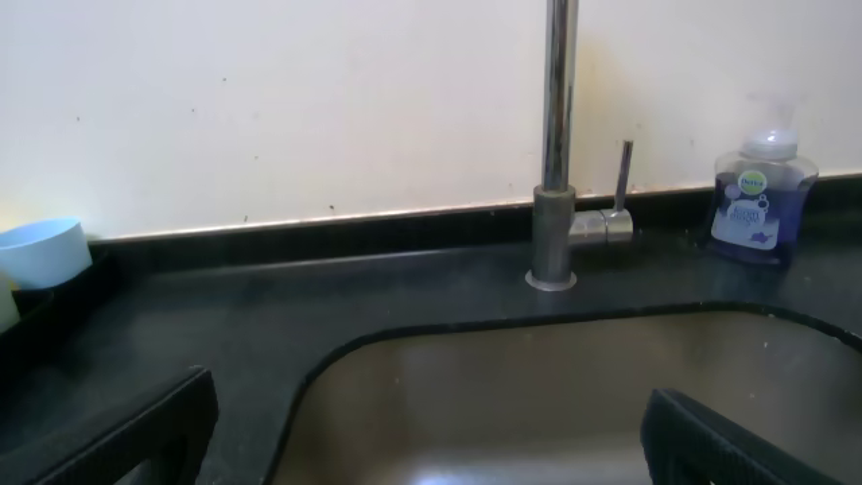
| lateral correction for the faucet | Right 118 mm |
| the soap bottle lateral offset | Right 303 mm |
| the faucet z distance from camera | 395 mm |
